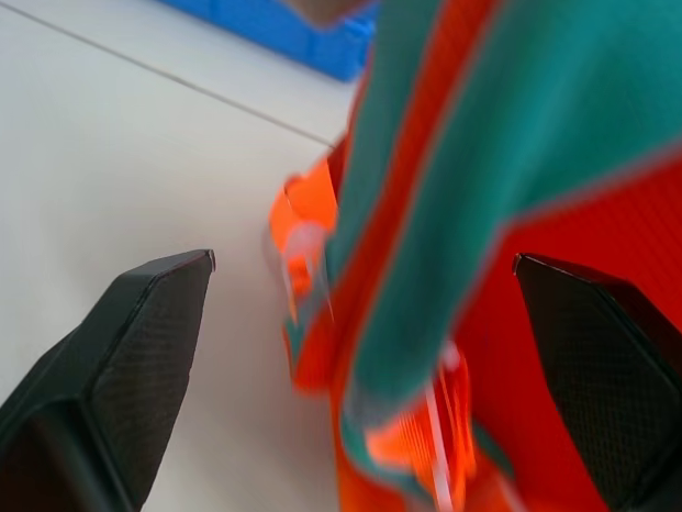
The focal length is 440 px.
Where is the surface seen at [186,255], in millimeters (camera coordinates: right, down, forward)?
(-35, 0, 99)

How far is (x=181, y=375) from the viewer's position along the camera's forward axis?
84 mm

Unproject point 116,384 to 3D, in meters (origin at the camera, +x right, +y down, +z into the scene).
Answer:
(-0.031, 0.018, 0.060)

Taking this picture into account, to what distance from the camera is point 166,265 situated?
0.085 m

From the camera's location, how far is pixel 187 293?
8.9cm

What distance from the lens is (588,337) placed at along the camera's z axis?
7.6 centimetres

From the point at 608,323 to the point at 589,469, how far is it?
0.082 feet

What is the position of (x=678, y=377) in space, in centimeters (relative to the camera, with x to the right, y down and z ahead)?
(4.6, 1.7, 5.9)

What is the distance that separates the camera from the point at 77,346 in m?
0.060

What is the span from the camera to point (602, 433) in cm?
7.3

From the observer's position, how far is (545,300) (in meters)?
0.086

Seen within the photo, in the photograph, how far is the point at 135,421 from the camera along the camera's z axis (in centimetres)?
6.4

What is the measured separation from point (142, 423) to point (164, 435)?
0.038 ft

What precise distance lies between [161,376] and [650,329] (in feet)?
0.251

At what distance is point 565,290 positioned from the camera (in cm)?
8.0

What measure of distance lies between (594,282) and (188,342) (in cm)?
7.7

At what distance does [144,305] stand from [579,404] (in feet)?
0.253
